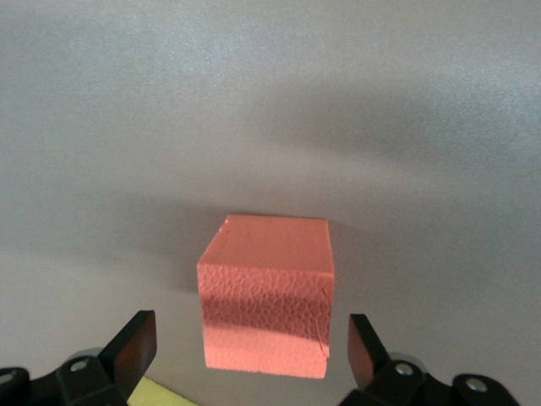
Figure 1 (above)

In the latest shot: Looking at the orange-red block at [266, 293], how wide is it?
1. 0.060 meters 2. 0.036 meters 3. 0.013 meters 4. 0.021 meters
1
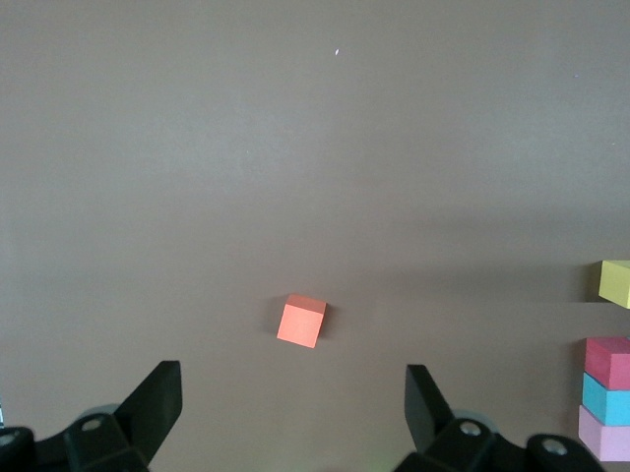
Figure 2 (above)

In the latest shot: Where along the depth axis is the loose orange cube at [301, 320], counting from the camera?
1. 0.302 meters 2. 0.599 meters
2
